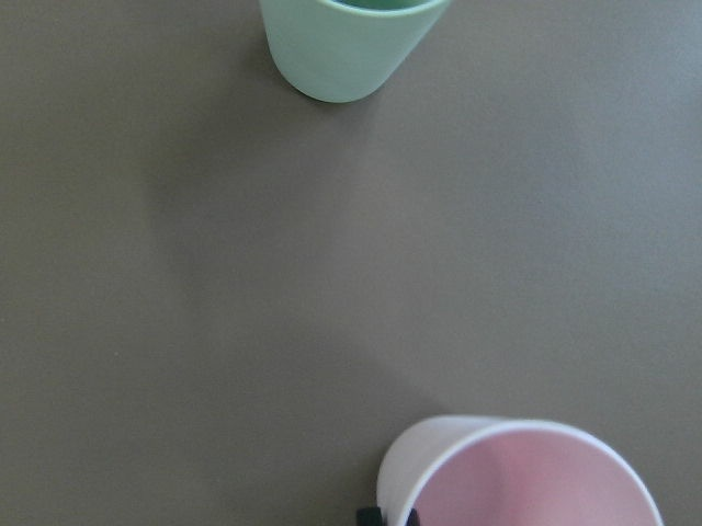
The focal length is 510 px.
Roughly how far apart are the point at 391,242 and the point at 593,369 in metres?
0.11

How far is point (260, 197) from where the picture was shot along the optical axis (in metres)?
0.22

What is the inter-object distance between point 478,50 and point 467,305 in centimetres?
12.2

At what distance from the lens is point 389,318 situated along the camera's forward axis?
0.22 metres

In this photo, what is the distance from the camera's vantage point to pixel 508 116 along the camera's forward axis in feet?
0.79

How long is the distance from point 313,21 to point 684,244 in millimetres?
210

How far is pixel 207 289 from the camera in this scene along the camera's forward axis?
20.7 centimetres

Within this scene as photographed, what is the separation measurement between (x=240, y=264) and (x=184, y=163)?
48 millimetres

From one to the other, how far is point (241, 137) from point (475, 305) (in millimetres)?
125

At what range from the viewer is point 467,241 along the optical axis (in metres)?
0.23

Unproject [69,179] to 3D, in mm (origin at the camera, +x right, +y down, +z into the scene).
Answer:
(-112, -35, 203)

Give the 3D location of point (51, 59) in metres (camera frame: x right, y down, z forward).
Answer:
(-0.123, -0.084, 0.207)

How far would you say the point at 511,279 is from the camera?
0.761 feet

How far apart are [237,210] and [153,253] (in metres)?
0.04

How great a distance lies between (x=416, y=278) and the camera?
224 mm

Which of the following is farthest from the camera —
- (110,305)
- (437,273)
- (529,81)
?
(529,81)

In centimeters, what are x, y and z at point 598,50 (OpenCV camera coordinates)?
(12.4, -10.8, 25.6)

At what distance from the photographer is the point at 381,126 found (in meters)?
0.23

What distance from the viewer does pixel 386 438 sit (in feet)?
0.70

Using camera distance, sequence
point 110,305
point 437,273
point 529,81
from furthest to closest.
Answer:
point 529,81 > point 437,273 > point 110,305

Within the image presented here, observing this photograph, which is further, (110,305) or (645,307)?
(645,307)

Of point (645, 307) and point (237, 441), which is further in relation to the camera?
point (645, 307)
